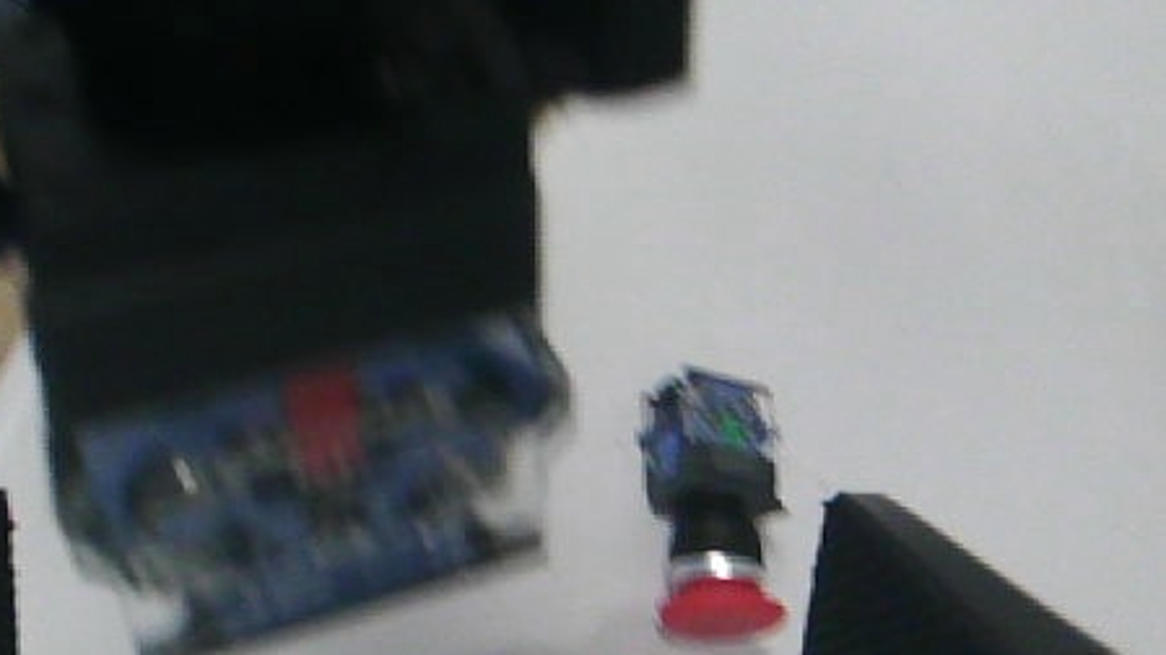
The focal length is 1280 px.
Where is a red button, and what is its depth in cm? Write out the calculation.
Position in the image: (710, 606)
Endpoints: (660, 608), (785, 608)
Apparent size = 785 − 660 = 125 px
Actual size ≈ 3.6 cm
Depth = focal length × actual size / apparent size = 1280 × 3.6 / 125 = 36.9 cm
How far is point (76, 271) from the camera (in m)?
0.073
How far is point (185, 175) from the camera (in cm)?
7.3
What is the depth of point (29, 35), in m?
0.080
